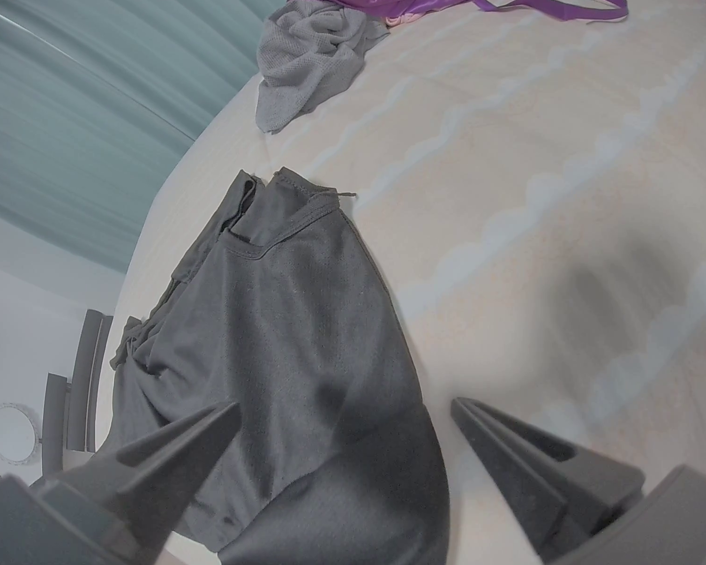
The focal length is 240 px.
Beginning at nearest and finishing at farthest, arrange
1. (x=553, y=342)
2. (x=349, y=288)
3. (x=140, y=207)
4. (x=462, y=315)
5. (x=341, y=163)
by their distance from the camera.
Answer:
(x=553, y=342) → (x=462, y=315) → (x=349, y=288) → (x=341, y=163) → (x=140, y=207)

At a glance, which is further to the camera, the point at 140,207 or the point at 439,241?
the point at 140,207

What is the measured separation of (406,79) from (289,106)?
152mm

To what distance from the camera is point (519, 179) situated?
10.1cm

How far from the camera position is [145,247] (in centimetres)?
62.9

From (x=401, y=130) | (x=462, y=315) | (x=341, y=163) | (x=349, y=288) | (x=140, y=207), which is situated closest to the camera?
(x=462, y=315)

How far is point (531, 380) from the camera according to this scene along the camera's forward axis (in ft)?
0.25

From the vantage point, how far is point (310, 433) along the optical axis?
10.9cm

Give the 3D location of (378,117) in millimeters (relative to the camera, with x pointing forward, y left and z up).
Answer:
(179, -22, 137)

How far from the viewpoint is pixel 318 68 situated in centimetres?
21.3

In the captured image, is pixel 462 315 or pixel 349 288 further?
pixel 349 288

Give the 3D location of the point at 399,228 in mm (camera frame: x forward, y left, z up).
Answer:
(131, -26, 30)

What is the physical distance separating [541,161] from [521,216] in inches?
1.41

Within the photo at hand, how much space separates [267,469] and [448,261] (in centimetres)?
14.8

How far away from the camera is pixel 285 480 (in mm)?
103

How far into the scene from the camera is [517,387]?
7.7 cm

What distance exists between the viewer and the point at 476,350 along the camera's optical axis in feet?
0.30

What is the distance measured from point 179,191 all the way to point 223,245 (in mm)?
609

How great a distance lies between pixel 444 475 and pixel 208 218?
0.38 meters

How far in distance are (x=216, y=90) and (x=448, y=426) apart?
1684 mm

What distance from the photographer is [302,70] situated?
0.720 feet

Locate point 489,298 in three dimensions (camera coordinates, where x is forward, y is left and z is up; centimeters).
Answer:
(9.4, -5.7, -0.7)

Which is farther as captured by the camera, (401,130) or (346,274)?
(401,130)
